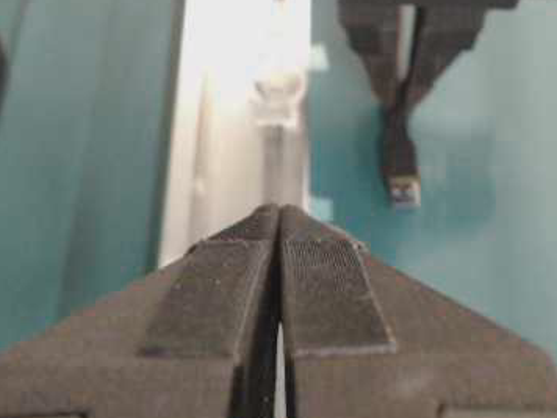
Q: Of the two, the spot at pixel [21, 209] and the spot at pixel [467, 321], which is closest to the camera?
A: the spot at pixel [467, 321]
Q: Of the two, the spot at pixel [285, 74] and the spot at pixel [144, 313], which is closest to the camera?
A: the spot at pixel [144, 313]
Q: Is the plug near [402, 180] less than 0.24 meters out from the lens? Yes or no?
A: no
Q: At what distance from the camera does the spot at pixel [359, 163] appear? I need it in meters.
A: 0.462 meters
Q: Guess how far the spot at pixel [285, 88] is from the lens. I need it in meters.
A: 0.443 meters
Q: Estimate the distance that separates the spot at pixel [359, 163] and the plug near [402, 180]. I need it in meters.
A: 0.027 meters
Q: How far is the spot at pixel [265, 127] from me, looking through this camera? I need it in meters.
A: 0.445 meters
